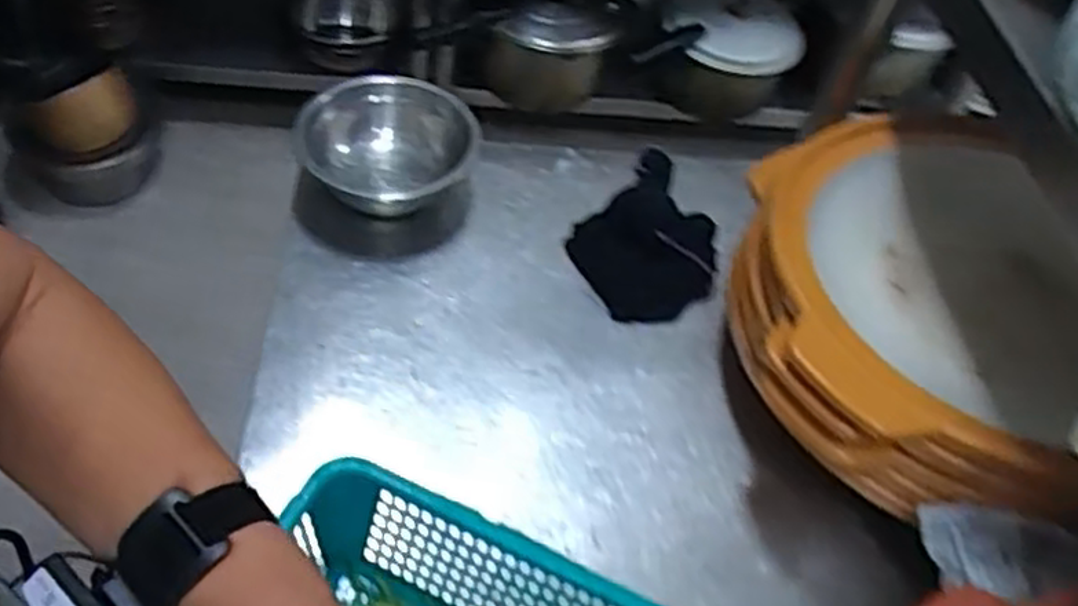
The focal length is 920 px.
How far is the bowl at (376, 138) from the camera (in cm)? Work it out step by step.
Edge pixels: (294, 146), (479, 146)
Actual span ≈ 17.9 cm
Apparent span = 479 − 294 = 185 px
Distance = focal length × actual span ÷ apparent span = 920 × 17.9 ÷ 185 = 89.0 cm
